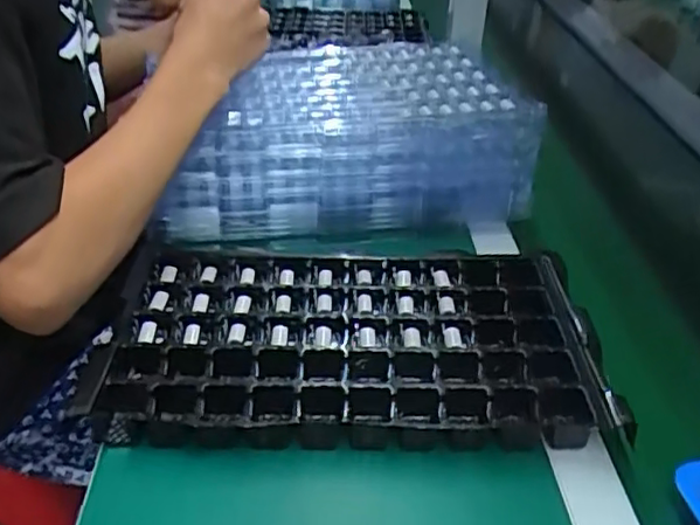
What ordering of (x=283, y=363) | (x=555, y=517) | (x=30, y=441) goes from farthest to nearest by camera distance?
1. (x=30, y=441)
2. (x=283, y=363)
3. (x=555, y=517)

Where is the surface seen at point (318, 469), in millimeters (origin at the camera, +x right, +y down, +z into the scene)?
(-20, 134, 460)

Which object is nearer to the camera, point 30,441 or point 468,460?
point 468,460

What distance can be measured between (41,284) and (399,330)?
25.1 centimetres

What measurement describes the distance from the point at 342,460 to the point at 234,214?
26.5cm

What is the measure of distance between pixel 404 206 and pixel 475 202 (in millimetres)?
70

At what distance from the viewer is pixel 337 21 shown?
1108 millimetres

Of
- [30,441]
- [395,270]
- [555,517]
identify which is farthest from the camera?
[30,441]

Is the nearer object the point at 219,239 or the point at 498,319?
the point at 498,319

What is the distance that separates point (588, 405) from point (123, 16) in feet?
3.569

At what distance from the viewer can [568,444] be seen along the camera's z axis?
1.543 feet

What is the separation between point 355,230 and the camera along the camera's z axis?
0.680 metres

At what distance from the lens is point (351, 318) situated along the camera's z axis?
1.793 feet

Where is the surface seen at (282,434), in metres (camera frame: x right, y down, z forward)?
(-0.045, 0.113, 0.468)

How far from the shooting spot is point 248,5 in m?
0.550

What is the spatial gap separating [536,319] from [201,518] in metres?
0.282

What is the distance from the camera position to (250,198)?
0.639m

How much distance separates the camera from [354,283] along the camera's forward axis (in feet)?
1.912

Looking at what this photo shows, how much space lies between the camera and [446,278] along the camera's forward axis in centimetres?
58.6

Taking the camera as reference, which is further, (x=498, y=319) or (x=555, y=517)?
(x=498, y=319)

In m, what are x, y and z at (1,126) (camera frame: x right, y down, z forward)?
(-0.222, -0.086, 0.453)

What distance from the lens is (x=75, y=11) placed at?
594 mm

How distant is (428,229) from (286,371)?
0.802 ft
